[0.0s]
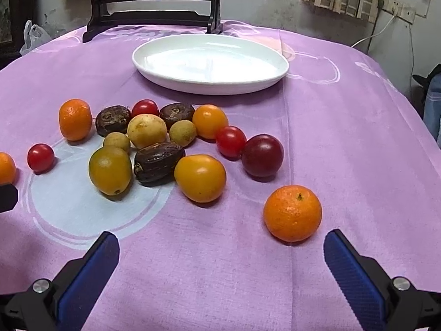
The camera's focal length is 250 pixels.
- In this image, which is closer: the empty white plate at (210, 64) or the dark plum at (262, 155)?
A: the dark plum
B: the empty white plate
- A
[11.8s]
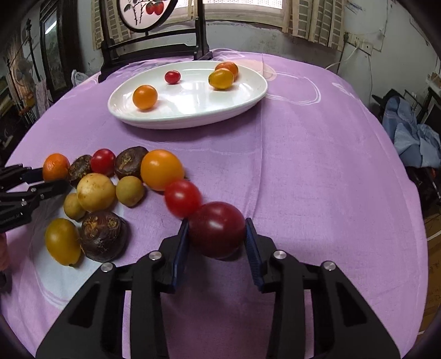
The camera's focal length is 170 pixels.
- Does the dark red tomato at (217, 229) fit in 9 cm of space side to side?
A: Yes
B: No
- A
